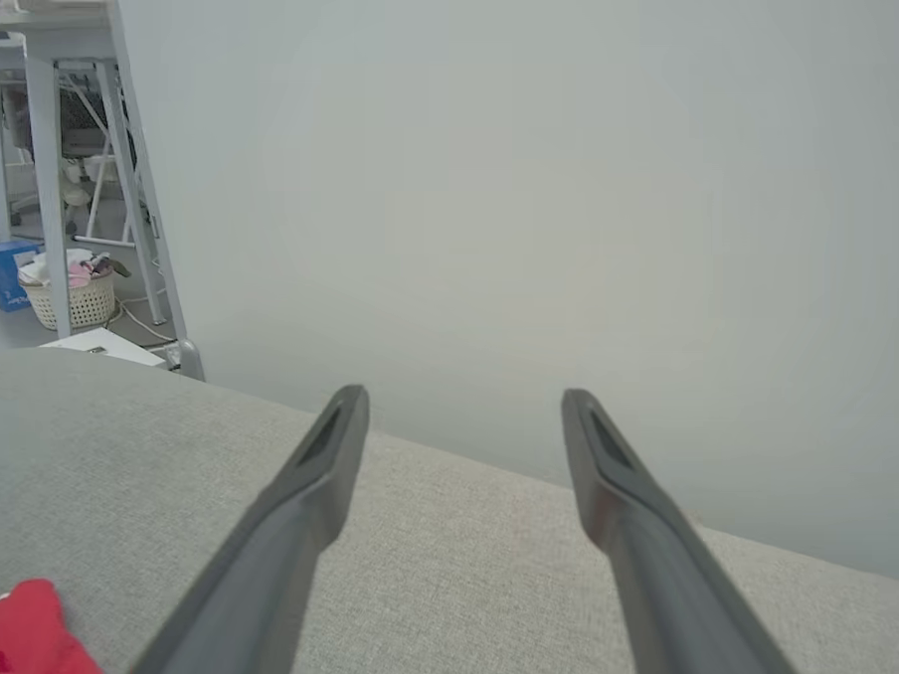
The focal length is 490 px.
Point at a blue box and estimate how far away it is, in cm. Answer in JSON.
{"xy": [4, 256], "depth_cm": 153.7}
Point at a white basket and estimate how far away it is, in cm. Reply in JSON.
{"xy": [92, 304], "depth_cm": 145.8}
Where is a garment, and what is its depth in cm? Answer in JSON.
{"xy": [8, 669], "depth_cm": 22.5}
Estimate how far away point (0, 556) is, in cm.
30.2
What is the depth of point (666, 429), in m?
0.533
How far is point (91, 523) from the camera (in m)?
0.330
